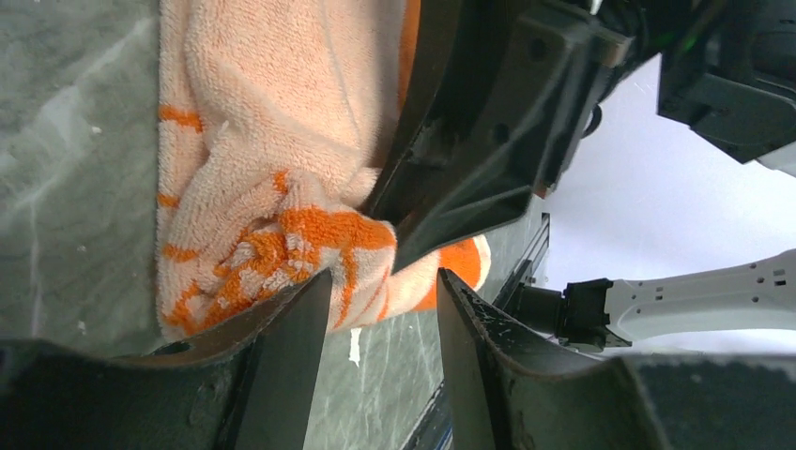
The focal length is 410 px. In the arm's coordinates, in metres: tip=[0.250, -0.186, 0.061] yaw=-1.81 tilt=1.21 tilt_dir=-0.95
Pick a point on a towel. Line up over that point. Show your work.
Towel: pixel (285, 70)
Going straight down, the gripper lands at: (359, 272)
Error right in the picture ≈ -0.016 m
Error up in the picture ≈ 0.073 m
Picture right, in the arm's axes = (cos(yaw), sin(yaw)) = (cos(-1.81), sin(-1.81)) = (-0.237, -0.972)
Picture up, in the arm's axes = (-sin(yaw), cos(yaw)) = (0.972, -0.237)
Move = error right × picture right + error up × picture up = -0.016 × (-0.237, -0.972) + 0.073 × (0.972, -0.237) = (0.075, -0.002) m
Goal = tip + move = (0.250, -0.186) + (0.075, -0.002) = (0.325, -0.188) m
Distance to move = √(0.075² + (-0.002)²) = 0.075 m
Lined up already (within 0.02 m)? 0.075 ≥ 0.02, so no
